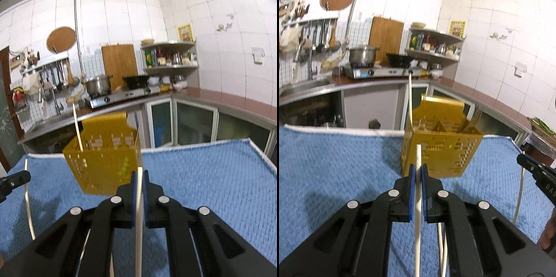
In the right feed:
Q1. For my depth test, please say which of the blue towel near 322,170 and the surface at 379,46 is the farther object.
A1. The surface at 379,46.

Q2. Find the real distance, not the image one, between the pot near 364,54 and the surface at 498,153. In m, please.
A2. Approximately 1.132m.

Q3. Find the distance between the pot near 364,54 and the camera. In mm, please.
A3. Approximately 850mm.

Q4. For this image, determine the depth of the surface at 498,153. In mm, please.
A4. Approximately 439mm.

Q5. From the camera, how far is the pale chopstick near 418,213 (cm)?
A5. Approximately 10.5cm.

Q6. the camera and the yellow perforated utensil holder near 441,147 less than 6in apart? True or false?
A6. False.

